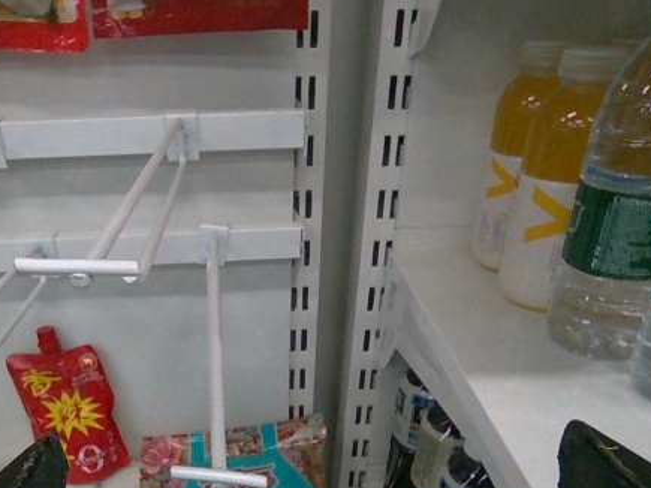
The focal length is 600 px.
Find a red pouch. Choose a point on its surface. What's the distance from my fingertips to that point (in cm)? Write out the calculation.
Where the fingertips would meet: at (309, 462), depth ≈ 10.0 cm
Red pouch: at (66, 394), depth ≈ 60.3 cm
Ahead = object depth - fingertip depth = 60.3 - 10.0 = 50.3 cm
Right of the fingertips ≈ -20.0 cm
Down from the fingertips ≈ 4.6 cm
Straight-line distance = √(ahead² + right² + down²) = √(50.3² + (-20.0)² + 4.6²) = 54.3 cm
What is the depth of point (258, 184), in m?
0.53
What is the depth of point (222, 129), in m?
0.48
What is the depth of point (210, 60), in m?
0.47
